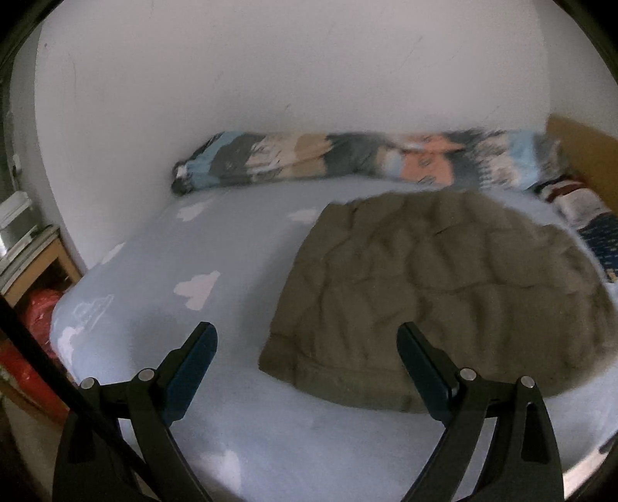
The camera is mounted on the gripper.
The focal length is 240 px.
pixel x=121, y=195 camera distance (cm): 60
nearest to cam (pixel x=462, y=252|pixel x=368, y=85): pixel x=462, y=252
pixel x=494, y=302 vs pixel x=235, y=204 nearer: pixel x=494, y=302
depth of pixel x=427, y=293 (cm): 21
